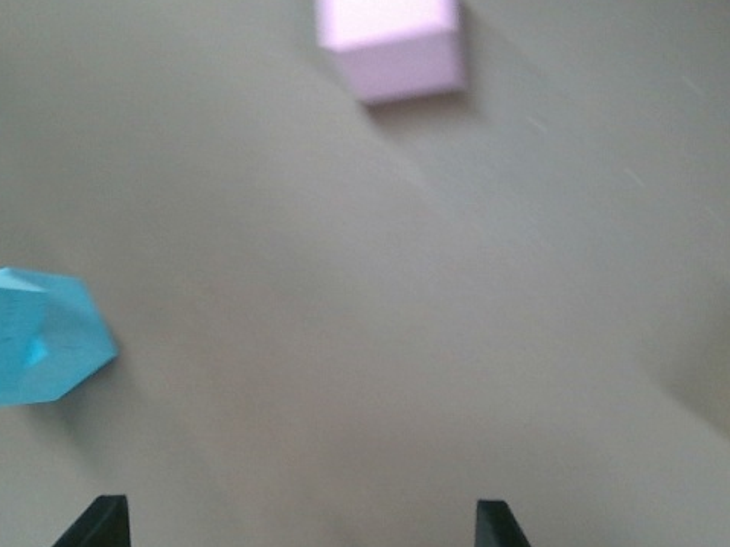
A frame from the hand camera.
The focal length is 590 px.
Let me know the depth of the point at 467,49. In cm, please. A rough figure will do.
34 cm
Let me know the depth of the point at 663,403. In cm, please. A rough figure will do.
29 cm
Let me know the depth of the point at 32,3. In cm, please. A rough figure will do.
43 cm
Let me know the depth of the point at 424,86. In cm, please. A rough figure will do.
34 cm
